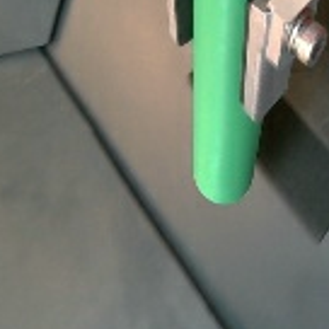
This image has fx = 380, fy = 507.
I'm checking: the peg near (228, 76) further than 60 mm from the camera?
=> yes
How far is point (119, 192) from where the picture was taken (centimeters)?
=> 36.2
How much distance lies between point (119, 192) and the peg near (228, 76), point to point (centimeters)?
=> 23.8
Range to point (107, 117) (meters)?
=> 0.376
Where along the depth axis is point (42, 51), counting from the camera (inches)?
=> 16.8
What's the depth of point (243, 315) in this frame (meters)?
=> 0.313
